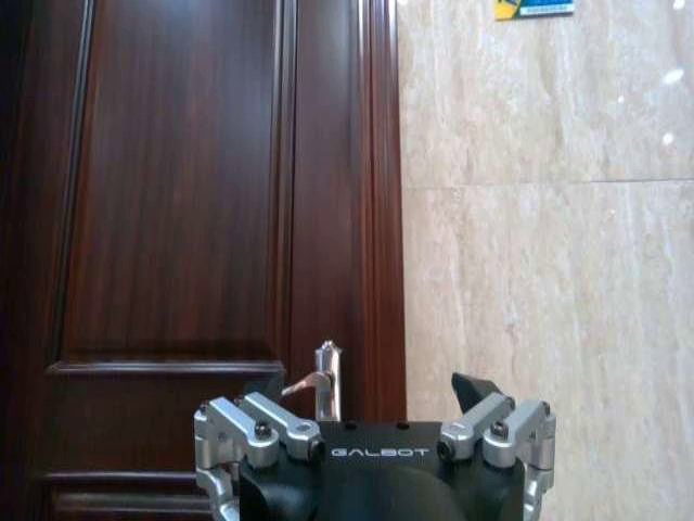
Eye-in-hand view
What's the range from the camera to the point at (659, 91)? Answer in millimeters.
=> 514
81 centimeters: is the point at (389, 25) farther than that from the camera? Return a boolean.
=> False
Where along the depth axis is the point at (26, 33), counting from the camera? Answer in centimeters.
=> 71.9
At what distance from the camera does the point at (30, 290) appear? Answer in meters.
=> 0.650
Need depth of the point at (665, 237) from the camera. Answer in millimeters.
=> 483
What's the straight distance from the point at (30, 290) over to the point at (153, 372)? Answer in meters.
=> 0.274
